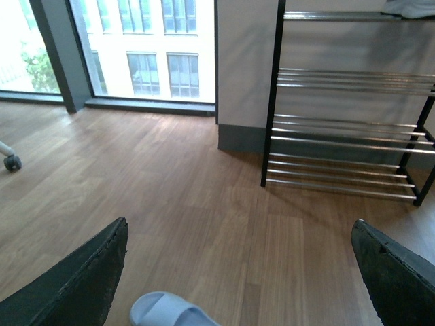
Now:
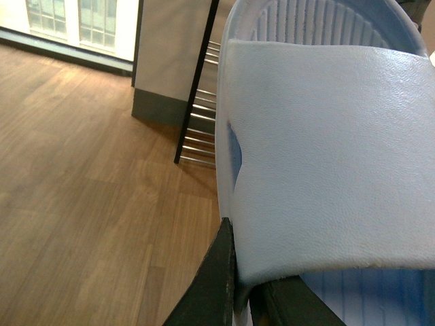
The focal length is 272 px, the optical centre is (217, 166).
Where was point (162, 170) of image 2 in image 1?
[250, 193]
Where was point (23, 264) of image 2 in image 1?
[141, 278]
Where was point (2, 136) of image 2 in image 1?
[121, 177]
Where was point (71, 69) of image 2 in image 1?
[166, 118]
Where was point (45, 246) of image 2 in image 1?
[156, 263]
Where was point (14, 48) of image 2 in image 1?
[125, 111]
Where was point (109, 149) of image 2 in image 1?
[202, 180]
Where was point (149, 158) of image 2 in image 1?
[237, 184]
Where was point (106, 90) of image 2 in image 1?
[195, 131]
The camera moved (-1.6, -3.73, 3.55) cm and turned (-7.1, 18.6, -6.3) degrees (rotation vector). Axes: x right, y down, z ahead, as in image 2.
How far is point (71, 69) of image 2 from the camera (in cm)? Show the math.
Match in image 1: (166, 118)
Lens distortion: small
Without the rotation = (166, 118) rotated by (7.1, -18.6, 6.3) degrees = (70, 62)
Shift in y = 62 − 69 = -7 px, too small to triangulate
Depth by eye ≈ 122.5 cm
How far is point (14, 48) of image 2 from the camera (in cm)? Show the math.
Match in image 1: (125, 111)
Lens distortion: small
Without the rotation = (125, 111) rotated by (7.1, -18.6, 6.3) degrees = (14, 42)
Shift in y = 42 − 48 = -6 px, too small to triangulate
Depth by eye ≈ 122.4 cm
